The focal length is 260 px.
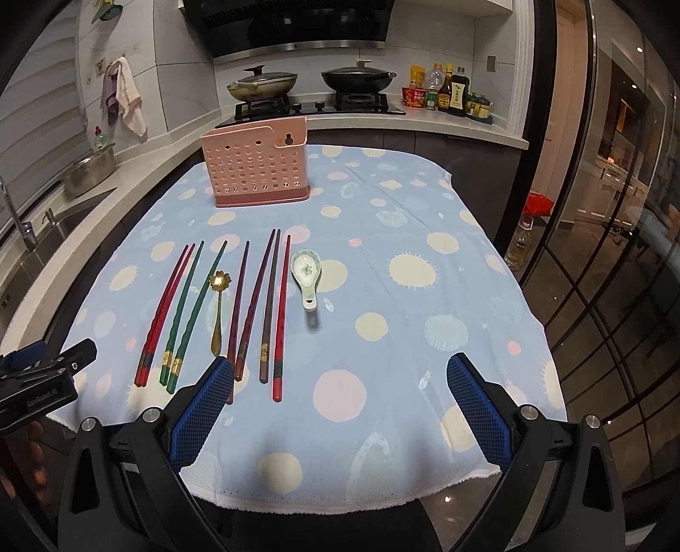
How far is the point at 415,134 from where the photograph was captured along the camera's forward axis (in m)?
0.820

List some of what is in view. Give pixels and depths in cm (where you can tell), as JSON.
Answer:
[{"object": "white ceramic spoon", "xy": [307, 274], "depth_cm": 31.3}, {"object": "pink perforated holder", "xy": [259, 166], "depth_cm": 39.8}, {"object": "gold flower-headed spoon", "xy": [219, 306], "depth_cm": 28.2}, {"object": "glass door", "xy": [616, 255]}]

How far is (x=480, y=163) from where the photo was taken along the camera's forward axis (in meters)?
0.891

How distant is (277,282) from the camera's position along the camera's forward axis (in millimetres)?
310

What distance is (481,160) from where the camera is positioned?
88.1 cm

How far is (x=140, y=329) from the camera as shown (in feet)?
0.834

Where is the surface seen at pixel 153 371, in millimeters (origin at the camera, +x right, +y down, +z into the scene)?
(-201, 92, 218)

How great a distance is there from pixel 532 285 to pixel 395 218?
4.694 feet

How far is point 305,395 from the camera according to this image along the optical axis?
0.212 meters

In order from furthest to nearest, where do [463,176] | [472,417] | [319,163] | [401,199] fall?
1. [463,176]
2. [319,163]
3. [401,199]
4. [472,417]

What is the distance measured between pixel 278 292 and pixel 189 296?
11.9cm

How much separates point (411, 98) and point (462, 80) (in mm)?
283

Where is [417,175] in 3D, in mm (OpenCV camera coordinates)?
(173, -251, 544)

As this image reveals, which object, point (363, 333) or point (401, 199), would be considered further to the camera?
point (401, 199)

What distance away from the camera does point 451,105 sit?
964mm

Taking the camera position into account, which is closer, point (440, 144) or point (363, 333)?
point (363, 333)

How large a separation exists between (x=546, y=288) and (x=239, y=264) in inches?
68.03

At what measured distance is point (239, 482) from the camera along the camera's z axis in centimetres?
15.3
